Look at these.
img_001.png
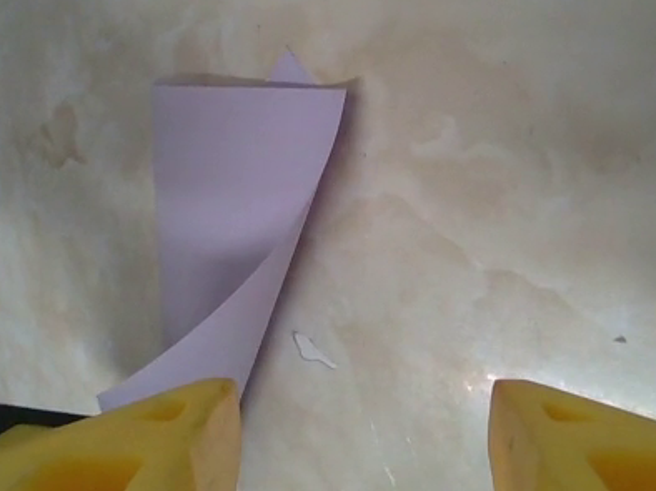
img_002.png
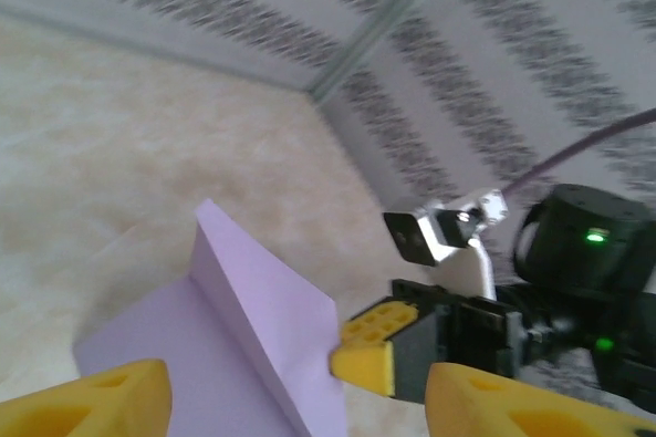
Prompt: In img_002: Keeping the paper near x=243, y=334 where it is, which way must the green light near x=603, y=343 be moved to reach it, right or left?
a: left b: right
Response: a: left

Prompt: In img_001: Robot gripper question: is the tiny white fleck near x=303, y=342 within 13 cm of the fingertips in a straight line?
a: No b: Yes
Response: b: Yes

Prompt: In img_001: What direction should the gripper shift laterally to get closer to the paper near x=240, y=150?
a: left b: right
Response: a: left

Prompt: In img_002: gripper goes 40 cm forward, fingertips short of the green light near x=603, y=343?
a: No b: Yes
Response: a: No

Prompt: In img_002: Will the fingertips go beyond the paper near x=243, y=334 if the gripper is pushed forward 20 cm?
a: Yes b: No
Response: a: Yes

